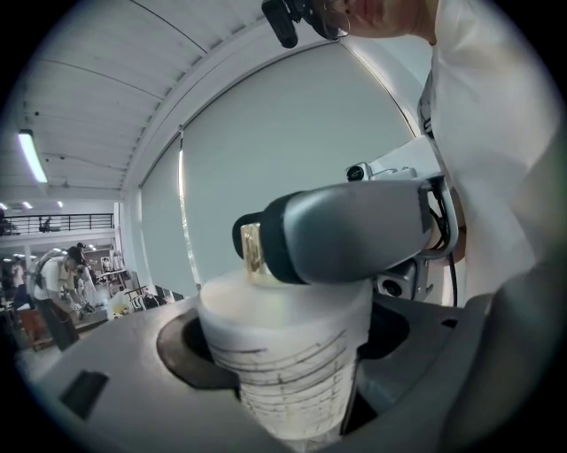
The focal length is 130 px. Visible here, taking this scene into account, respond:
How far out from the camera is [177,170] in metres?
1.134

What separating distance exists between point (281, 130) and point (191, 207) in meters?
0.961

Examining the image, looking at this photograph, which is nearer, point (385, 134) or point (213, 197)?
point (385, 134)

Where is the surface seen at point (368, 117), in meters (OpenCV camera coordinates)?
(0.458, -0.599, 0.549)

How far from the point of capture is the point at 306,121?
0.672 metres

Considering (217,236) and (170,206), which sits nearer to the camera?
(217,236)

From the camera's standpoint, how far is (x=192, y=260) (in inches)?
41.68

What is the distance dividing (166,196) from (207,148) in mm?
817

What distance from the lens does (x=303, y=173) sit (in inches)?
27.27

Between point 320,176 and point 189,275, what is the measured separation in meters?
1.402

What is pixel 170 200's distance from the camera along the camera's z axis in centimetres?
119.0

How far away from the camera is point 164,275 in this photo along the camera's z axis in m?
1.357

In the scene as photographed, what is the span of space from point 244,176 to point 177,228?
940mm

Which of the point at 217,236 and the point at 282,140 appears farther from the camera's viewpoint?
the point at 217,236

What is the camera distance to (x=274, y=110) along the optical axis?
737 millimetres

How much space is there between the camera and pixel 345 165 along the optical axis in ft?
1.996

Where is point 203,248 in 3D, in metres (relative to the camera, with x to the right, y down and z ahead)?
(-0.672, 0.189, 0.993)
